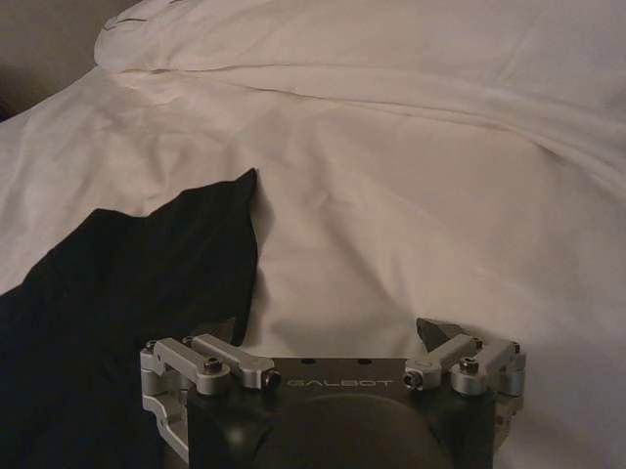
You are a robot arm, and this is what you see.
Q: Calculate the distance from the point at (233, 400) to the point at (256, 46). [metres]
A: They're about 0.423 metres apart.
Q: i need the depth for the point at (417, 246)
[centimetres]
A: That's 22.9 centimetres.
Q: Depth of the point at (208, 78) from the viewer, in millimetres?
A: I'd estimate 593 millimetres.
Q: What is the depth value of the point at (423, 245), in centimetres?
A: About 22.7 centimetres from the camera.
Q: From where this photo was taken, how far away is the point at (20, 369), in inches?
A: Approximately 11.0 inches.
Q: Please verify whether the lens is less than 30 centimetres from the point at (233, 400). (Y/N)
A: Y.
